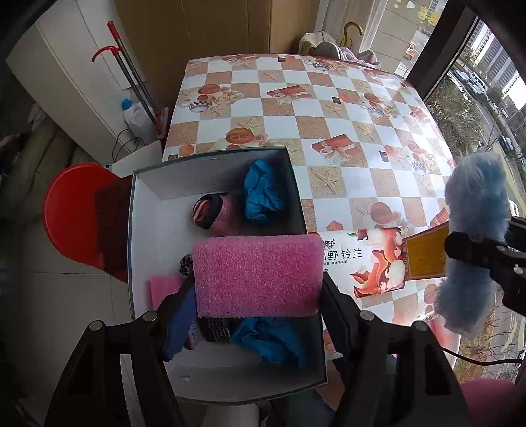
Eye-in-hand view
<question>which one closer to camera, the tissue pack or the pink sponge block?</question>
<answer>The pink sponge block is the nearer one.</answer>
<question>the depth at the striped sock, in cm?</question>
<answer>Somewhere near 27 centimeters.</answer>
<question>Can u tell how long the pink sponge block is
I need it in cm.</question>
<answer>Approximately 7 centimeters.</answer>
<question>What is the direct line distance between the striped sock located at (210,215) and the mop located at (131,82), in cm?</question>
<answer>They're about 75 centimeters apart.</answer>
